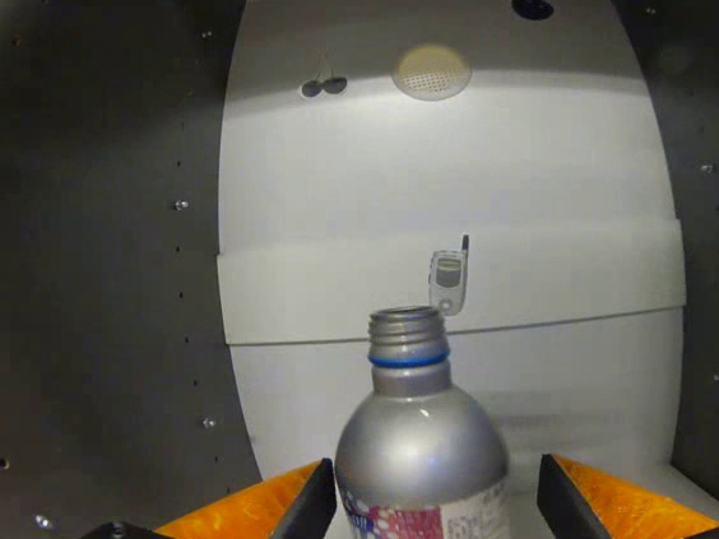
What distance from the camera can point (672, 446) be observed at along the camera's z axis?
225 millimetres

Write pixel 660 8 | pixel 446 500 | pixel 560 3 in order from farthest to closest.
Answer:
pixel 560 3 > pixel 660 8 > pixel 446 500

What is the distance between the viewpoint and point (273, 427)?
28.5cm

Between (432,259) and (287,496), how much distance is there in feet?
0.627

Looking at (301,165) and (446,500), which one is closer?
(446,500)

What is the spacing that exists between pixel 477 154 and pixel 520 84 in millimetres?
77

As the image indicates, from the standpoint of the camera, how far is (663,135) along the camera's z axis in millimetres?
232

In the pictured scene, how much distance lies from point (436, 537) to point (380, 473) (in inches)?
1.15

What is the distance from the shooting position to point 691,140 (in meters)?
0.195

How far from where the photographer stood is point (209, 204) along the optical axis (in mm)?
286

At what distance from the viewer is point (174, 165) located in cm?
24.3

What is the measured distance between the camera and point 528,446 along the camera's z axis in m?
0.248

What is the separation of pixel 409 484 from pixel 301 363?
190 millimetres

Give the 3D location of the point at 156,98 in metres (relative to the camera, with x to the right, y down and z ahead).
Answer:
(-0.136, -0.121, 0.217)

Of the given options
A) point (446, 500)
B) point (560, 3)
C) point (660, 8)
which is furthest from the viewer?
point (560, 3)

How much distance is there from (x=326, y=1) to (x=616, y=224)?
32.7cm

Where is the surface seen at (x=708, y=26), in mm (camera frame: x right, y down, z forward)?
(200, -182, 137)

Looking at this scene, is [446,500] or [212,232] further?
[212,232]

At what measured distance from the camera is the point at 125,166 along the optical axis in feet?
0.644

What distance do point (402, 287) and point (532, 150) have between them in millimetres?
142

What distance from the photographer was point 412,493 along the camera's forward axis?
97 mm

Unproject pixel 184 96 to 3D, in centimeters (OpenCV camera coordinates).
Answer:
(-13.1, -13.7, 24.8)
